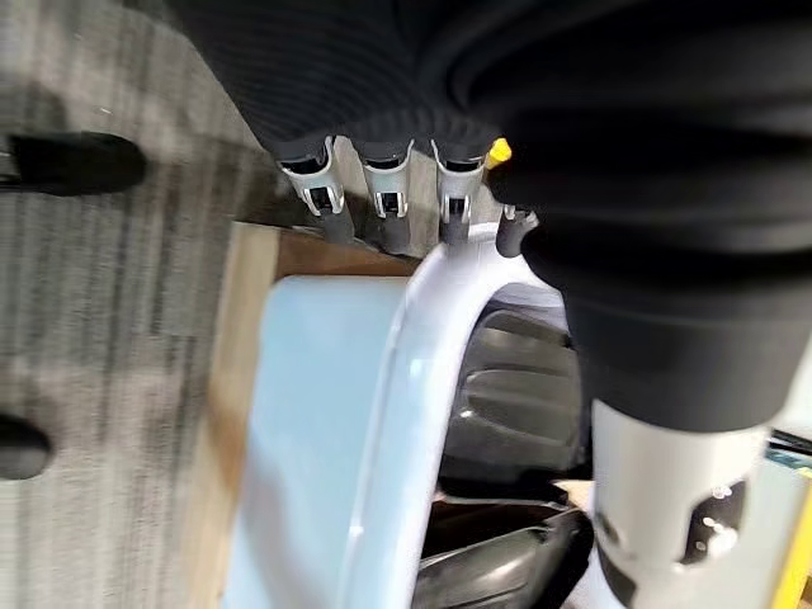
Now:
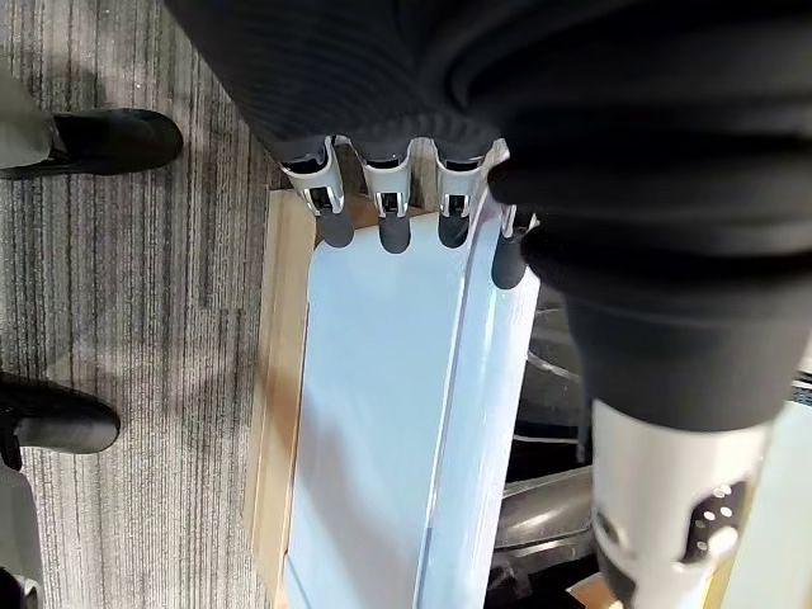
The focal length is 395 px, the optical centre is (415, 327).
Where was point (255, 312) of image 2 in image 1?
[208, 341]
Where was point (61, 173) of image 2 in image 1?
[12, 192]
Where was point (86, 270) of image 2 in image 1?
[30, 291]
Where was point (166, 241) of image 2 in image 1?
[119, 265]
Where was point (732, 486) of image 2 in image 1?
on the gripper
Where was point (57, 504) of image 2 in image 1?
out of view
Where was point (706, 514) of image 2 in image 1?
on the gripper
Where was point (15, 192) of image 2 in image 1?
out of view
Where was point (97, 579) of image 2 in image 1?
out of view
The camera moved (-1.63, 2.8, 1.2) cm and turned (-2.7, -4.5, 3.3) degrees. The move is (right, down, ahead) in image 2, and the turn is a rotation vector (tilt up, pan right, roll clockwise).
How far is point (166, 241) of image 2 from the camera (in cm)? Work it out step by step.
Same point in image 1: (119, 265)
Lens distortion: small
Without the rotation = (119, 265) rotated by (2.7, 4.5, -3.3) degrees = (160, 265)
Shift in y = 265 - 241 = 24 px
Pixels from centre = 265 - 327 = -62 px
Depth = (focal length × move down - pixels from centre × move ahead) / shift = (395 × 2.8 - (-62) × 1.2) / 24 = (1106 - (-74.4)) / 24 = 1180.4 / 24 = 49.2 cm
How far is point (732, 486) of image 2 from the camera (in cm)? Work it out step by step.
Same point in image 1: it moves with the camera, so can't triangulate
Estimated depth ≈ 5.9 cm
